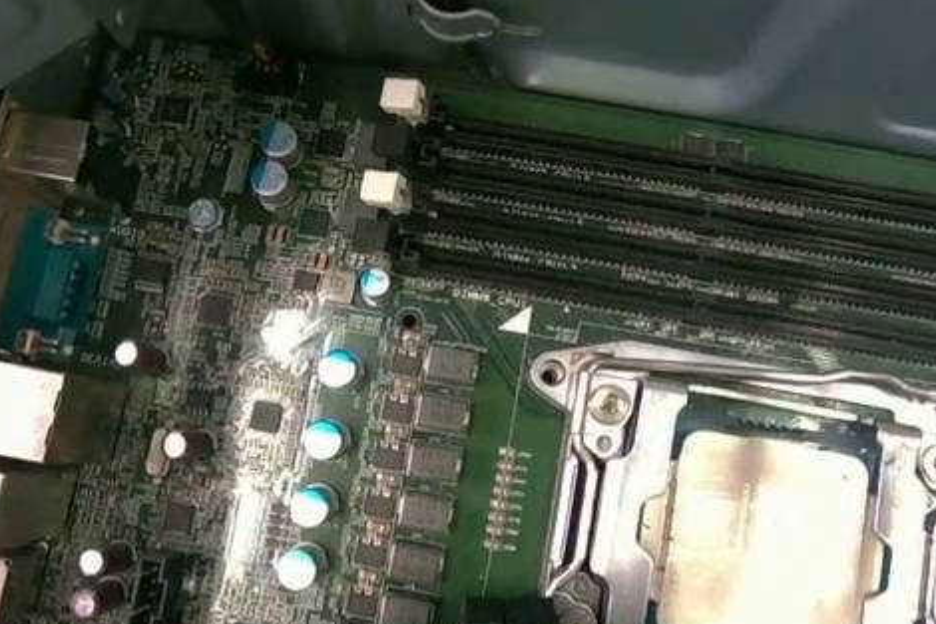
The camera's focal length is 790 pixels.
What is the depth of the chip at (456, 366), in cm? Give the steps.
Physical span ≈ 1.1 cm
Endpoints: (427, 361), (478, 370)
Span in pixels = √((478 - 427)² + (370 - 361)²) = 52 px
Depth = focal length × physical span / span in pixels = 790 × 1.1 / 52 = 16.7 cm
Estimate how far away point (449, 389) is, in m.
0.17
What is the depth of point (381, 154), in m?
0.16
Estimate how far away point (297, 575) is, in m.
0.16
